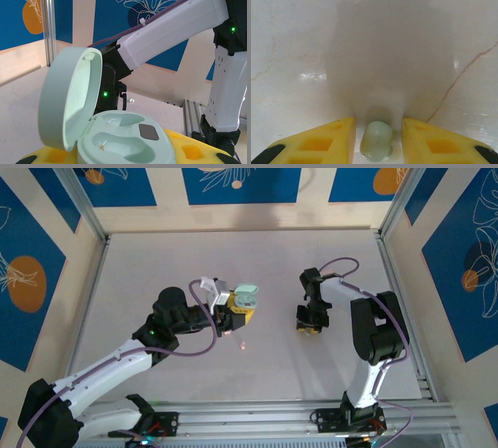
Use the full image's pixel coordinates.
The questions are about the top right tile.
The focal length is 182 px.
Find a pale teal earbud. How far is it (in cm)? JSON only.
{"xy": [377, 141], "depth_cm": 8.3}
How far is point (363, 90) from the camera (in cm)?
8.3
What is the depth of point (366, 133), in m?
0.087
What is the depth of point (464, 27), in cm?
6.4
